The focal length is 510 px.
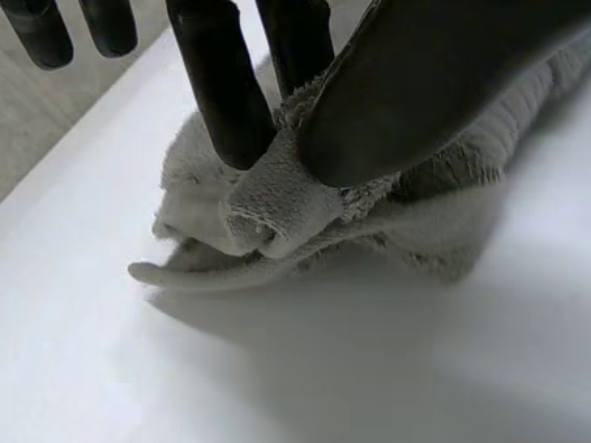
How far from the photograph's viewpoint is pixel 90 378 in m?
0.238

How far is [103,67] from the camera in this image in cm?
70.1

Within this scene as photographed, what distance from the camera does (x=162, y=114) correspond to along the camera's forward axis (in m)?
0.460

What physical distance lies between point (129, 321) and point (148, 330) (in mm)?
18

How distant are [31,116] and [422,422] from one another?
2.144ft

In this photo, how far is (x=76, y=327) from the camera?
277mm

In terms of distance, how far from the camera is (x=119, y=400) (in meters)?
0.217

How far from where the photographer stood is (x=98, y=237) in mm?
342

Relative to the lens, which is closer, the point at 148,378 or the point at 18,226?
the point at 148,378

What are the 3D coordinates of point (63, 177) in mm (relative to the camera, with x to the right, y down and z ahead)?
(-236, -44, 506)

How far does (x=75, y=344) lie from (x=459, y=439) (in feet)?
0.658

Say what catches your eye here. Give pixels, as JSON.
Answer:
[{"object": "towel", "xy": [273, 202]}]

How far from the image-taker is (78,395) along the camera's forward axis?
0.770 ft

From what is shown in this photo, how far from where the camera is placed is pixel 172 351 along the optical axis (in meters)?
0.222

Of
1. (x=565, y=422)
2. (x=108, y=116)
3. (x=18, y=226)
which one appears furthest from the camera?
(x=108, y=116)

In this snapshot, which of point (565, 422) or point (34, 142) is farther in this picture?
point (34, 142)

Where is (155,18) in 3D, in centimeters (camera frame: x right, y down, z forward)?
(-20.9, -30.4, 74.1)

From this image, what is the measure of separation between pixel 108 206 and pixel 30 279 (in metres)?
0.075
